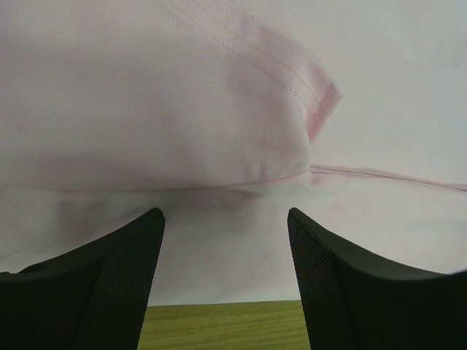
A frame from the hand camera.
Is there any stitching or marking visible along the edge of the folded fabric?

Yes, a line of stitching runs alongside the pinkish edge of the folded part.

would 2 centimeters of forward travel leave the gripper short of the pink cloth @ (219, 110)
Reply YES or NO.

YES

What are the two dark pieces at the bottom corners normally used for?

They look like gripper fingers, which are used for grasping and holding things.

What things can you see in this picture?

Pale folded fabric, two dark gripper fingers, a greenish-brown surface

